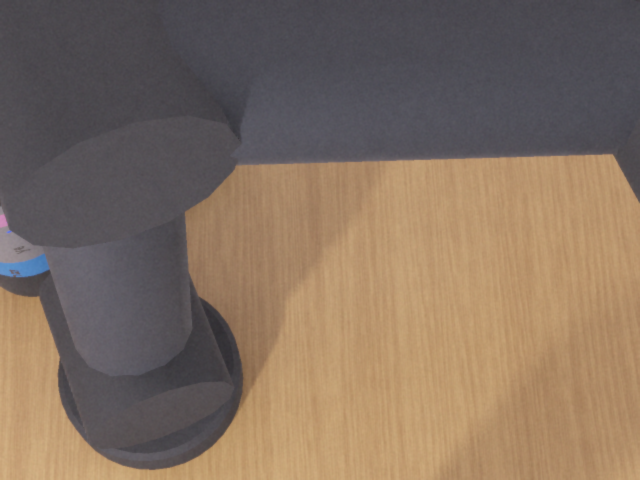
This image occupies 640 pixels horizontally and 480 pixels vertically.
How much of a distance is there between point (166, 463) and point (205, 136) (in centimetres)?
40.2

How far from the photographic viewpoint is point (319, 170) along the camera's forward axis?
907 mm

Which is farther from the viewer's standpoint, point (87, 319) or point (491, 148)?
point (87, 319)

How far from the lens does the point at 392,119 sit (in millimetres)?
473

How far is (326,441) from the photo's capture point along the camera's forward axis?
2.737 feet

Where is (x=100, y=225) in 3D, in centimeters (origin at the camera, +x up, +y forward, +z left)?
(0.6, 48.8, 8.4)

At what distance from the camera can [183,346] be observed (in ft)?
2.366

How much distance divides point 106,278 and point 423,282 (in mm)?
339

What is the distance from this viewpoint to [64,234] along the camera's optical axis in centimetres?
48.3

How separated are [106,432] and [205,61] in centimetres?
33.7

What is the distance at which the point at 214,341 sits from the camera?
2.492 feet

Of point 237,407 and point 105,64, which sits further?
point 237,407

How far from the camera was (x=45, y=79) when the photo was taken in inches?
17.16

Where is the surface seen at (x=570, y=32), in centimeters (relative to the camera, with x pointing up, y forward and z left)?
(7.8, 47.7, -9.4)

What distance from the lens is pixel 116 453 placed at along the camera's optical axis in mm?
799

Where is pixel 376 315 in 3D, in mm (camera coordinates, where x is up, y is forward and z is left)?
(-51, 866, -38)

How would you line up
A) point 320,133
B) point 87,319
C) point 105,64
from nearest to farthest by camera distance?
point 105,64 < point 320,133 < point 87,319

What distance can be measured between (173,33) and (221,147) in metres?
0.045

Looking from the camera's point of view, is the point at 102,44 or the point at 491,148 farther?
the point at 491,148

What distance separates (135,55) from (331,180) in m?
0.468

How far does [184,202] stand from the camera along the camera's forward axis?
1.638 feet

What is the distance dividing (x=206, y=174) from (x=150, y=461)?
0.362 meters

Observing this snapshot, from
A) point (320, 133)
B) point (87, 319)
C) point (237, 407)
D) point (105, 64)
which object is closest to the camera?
point (105, 64)
